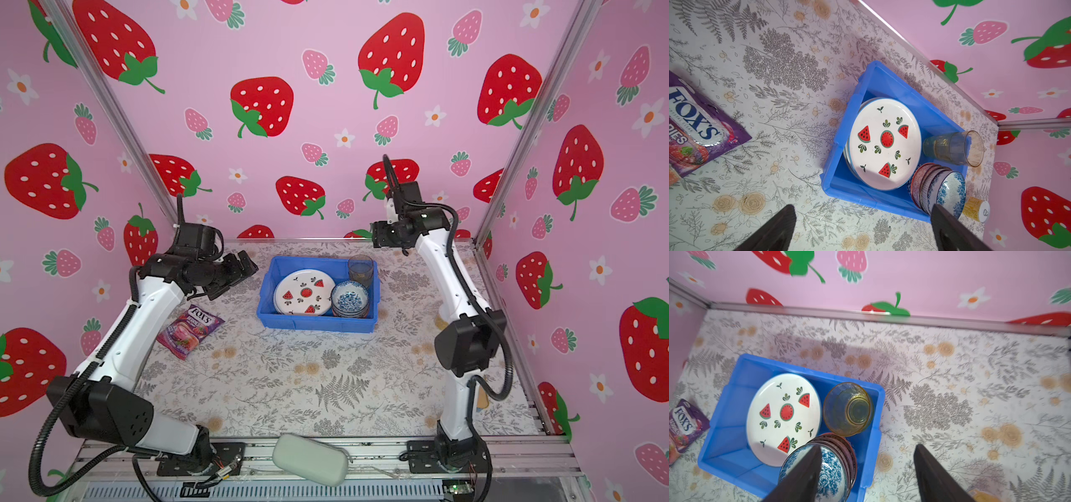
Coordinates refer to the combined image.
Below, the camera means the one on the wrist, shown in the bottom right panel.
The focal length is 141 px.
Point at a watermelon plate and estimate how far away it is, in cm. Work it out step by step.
Location: (782, 416)
Edge pixels: (749, 445), (814, 388)
Apparent size = √((814 - 749)² + (445 - 388)²) = 86 px
True size ≈ 20.6 cm
Depth = focal length · true size / apparent size = 141 · 20.6 / 86 = 33.8 cm
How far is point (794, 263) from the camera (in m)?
0.33
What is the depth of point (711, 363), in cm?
48.1
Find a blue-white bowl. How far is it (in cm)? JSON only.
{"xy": [834, 470], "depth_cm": 23.6}
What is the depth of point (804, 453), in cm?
24.4
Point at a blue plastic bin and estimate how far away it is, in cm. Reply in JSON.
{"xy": [723, 455], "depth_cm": 33.6}
